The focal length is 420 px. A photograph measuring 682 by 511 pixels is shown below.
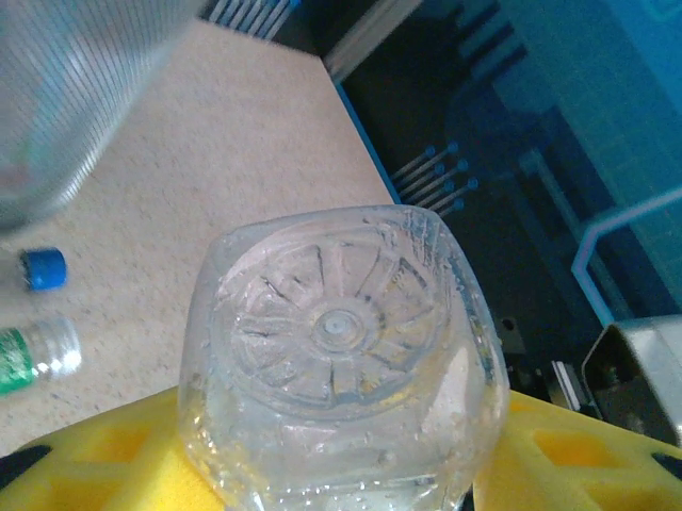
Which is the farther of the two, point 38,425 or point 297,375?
point 38,425

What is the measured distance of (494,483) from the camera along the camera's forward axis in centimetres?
7.5

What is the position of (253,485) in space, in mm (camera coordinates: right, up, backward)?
(-14, -36, -64)

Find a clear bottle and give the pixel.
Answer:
(337, 341)

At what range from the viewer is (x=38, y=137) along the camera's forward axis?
22.4 centimetres

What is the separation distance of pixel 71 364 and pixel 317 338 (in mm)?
271

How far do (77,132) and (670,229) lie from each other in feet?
2.231

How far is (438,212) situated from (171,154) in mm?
474

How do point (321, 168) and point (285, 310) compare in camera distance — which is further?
point (321, 168)

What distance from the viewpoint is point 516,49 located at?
638 millimetres

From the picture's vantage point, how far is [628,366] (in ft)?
0.441

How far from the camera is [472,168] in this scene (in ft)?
2.320

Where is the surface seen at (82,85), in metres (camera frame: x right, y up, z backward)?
(-0.128, 0.084, -0.204)

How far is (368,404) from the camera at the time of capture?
0.222 feet

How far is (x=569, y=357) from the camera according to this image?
659mm

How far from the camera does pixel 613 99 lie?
0.574 meters

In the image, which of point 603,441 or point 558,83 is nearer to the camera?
point 603,441
